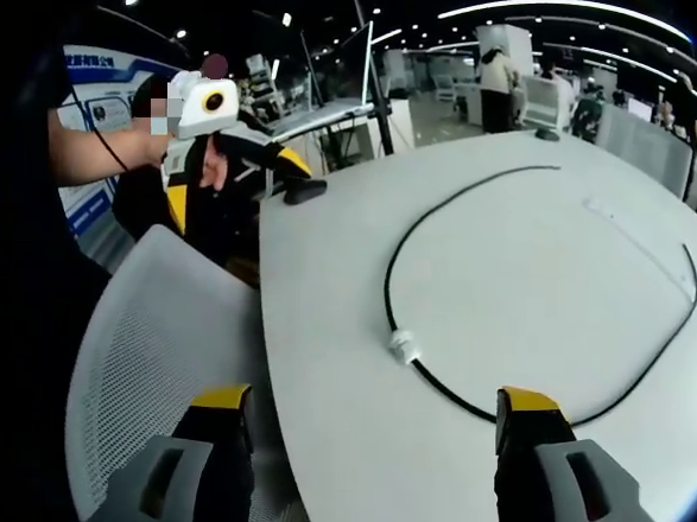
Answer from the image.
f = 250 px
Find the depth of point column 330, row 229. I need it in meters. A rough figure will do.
0.41 meters
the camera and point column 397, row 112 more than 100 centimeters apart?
Yep
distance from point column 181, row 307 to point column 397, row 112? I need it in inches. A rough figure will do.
78 inches
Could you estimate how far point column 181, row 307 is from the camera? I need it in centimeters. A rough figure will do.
26 centimeters
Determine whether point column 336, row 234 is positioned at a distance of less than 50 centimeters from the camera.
Yep
